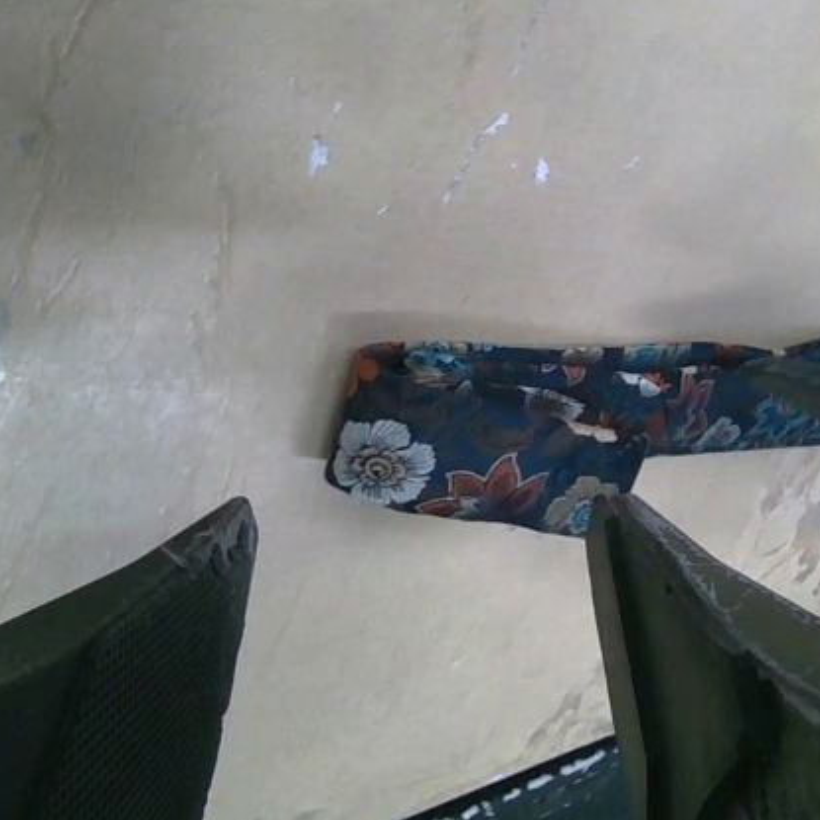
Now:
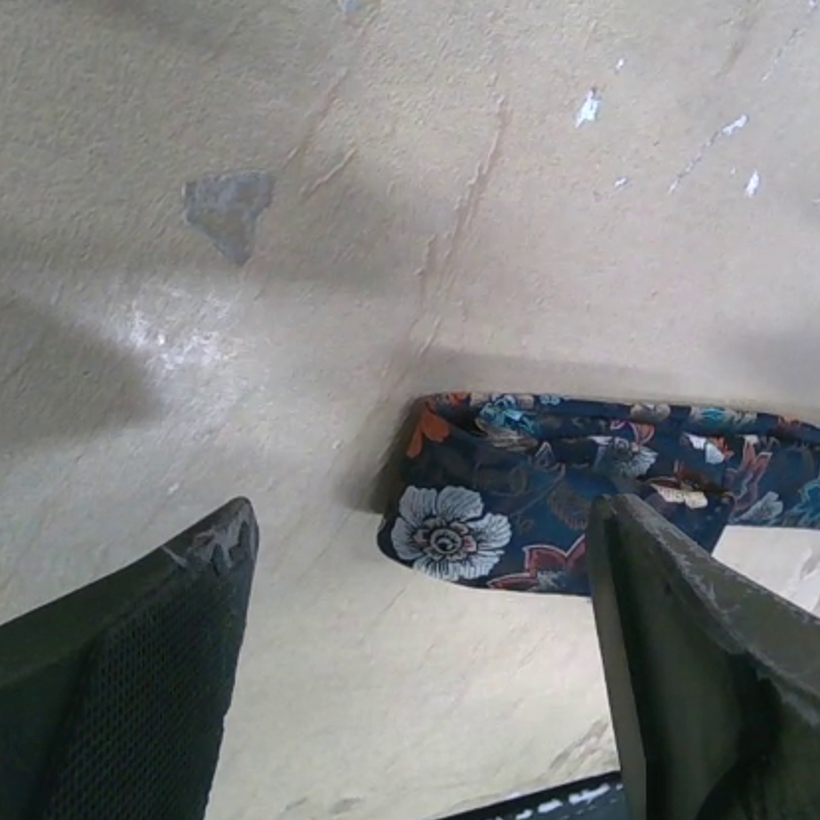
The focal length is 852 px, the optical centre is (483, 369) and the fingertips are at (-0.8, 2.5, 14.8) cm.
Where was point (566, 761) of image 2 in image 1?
[545, 737]
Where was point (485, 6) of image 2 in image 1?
[165, 100]
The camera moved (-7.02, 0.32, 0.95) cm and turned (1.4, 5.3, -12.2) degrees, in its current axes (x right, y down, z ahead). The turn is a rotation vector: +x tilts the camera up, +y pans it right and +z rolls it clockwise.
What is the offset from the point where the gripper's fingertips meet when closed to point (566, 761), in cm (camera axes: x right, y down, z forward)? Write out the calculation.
Same point in image 1: (545, 737)
Lens distortion: small
Corrected for the turn = (545, 737) rotated by (-1.4, -5.3, 12.2) degrees = (385, 759)
Shift in x = 385 − 566 = -181 px
Pixels from centre = 385 − 483 = -98 px
Depth = (focal length × move right − pixels from centre × move ahead) / shift = (852 × (-7.02) − (-98) × 0.95) / (-181) = (-5981.04 − (-93.1)) / (-181) = -5887.94 / (-181) = 32.5 cm
Right of the camera ≈ 3.2 cm
Down from the camera ≈ 15.1 cm
Offset = (right, down, depth) − fingertips = (3.2, 15.1, 32.5) − (-0.8, 2.5, 14.8) = (4.0, 12.6, 17.7) cm
Between the fingers? no
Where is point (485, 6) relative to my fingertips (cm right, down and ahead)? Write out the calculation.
Same point in image 1: (165, 100)
Lens distortion: small
Corrected for the turn = (165, 100) rotated by (-1.4, -5.3, 12.2) degrees = (140, 42)
Shift in x = 140 − 485 = -345 px
Pixels from centre = 140 − 483 = -343 px
Depth = (focal length × move right − pixels from centre × move ahead) / shift = (852 × (-7.02) − (-343) × 0.95) / (-345) = (-5981.04 − (-325.85)) / (-345) = -5655.19 / (-345) = 16.4 cm
Right of the camera = (x − centre x) × depth / focal length = (485 − 483) × 16.4 / 852 = 0.0 cm
Down from the camera = (y − centre y) × depth / focal length = (6 − 369) × 16.4 / 852 = -7.0 cm
Offset = (right, down, depth) − fingertips = (0.0, -7.0, 16.4) − (-0.8, 2.5, 14.8) = (0.8, -9.5, 1.6) cm
Between the fingers? no
